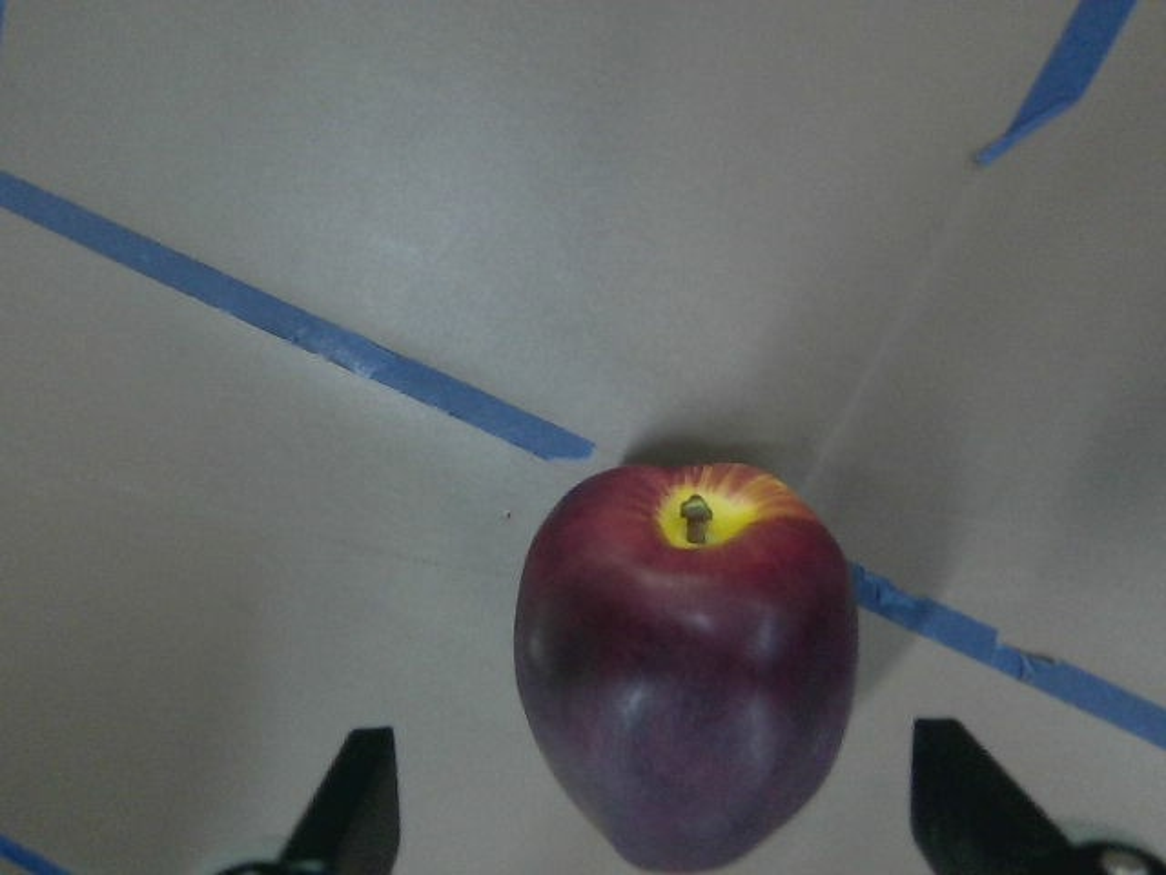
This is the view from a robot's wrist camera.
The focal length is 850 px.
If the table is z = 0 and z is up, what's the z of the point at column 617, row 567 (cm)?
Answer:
about 5.1 centimetres
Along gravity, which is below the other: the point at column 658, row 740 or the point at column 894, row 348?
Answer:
the point at column 894, row 348
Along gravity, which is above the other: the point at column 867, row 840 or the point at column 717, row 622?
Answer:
the point at column 717, row 622
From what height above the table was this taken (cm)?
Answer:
about 20.1 centimetres
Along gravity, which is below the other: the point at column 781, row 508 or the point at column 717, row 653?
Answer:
the point at column 781, row 508
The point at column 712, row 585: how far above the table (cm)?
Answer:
about 5.3 centimetres
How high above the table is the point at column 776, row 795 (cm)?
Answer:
about 6.3 centimetres
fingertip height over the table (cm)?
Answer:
about 6.6 centimetres
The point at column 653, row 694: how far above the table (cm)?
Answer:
about 6.6 centimetres
